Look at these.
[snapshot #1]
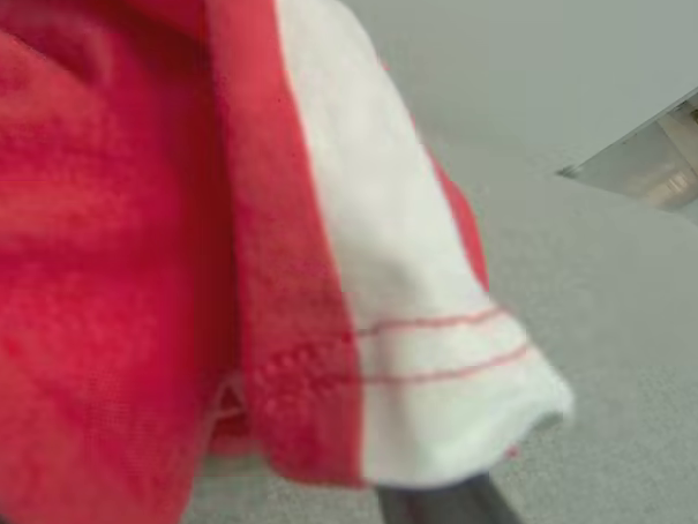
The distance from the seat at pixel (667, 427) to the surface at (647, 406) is 1.5 centimeters.
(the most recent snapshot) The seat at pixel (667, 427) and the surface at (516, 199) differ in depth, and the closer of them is the seat at pixel (667, 427).
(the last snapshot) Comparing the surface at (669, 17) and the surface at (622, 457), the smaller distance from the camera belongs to the surface at (622, 457).
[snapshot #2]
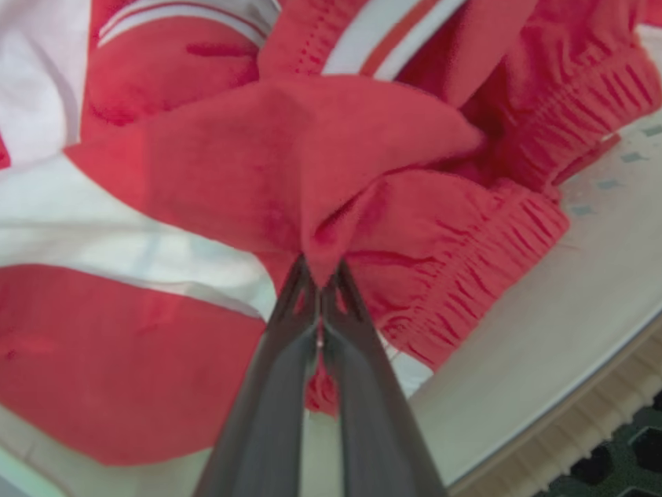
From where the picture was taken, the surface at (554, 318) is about 11.8 centimeters away.
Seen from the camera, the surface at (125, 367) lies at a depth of 11.5 centimeters.
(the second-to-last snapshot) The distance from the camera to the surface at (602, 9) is 75.9 centimeters.
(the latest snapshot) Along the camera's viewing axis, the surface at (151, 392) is 11.6 centimeters out.
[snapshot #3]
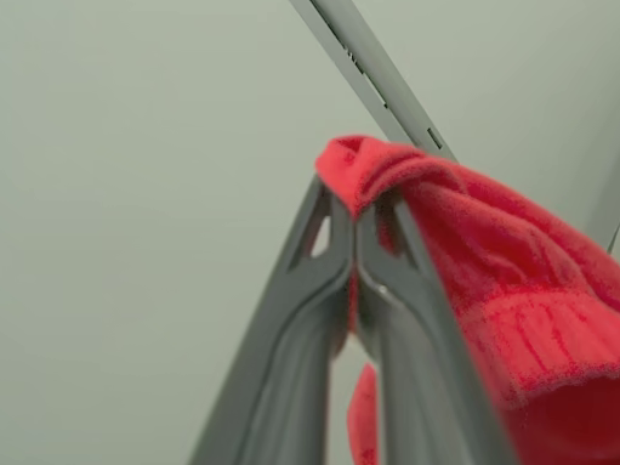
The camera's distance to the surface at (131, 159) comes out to 57.6 centimeters.
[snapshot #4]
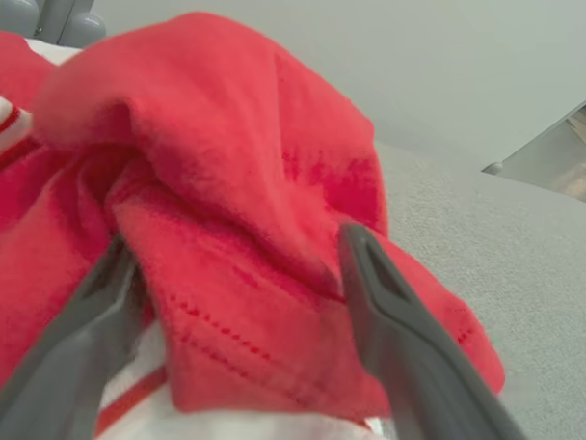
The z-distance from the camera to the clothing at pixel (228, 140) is 9.1 centimeters.
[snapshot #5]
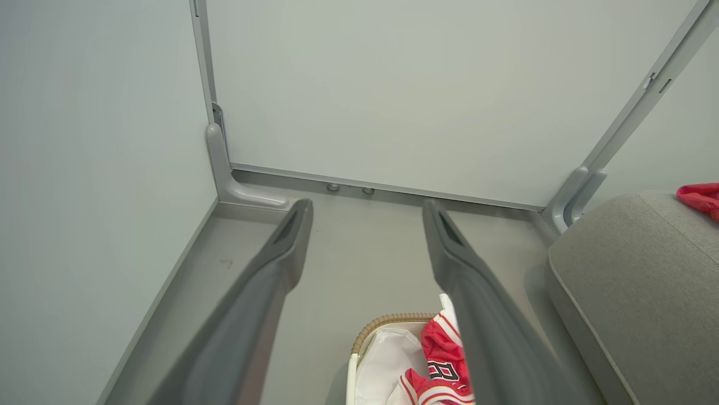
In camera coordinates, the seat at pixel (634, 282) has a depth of 42.9 centimeters.
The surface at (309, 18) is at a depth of 51.8 centimeters.
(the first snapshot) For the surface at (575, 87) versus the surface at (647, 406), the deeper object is the surface at (575, 87).
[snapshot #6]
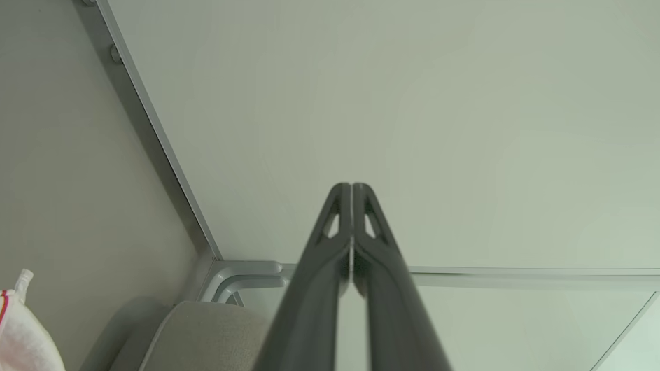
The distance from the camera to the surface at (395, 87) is 56.9 centimeters.
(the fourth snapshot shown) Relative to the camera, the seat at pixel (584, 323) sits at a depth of 46.0 centimeters.
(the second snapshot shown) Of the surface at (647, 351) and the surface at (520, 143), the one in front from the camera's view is the surface at (647, 351).
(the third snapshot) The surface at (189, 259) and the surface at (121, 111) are 16.2 centimeters apart.
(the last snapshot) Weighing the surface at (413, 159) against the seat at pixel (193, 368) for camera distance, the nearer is the seat at pixel (193, 368).
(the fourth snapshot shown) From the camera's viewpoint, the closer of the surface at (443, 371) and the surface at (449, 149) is the surface at (443, 371).
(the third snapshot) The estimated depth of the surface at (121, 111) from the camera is 57.0 centimeters.
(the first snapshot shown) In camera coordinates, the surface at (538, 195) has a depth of 41.0 centimeters.
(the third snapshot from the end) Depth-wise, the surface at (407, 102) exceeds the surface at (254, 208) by 73.8 centimeters.
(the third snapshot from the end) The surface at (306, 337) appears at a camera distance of 10.1 centimeters.
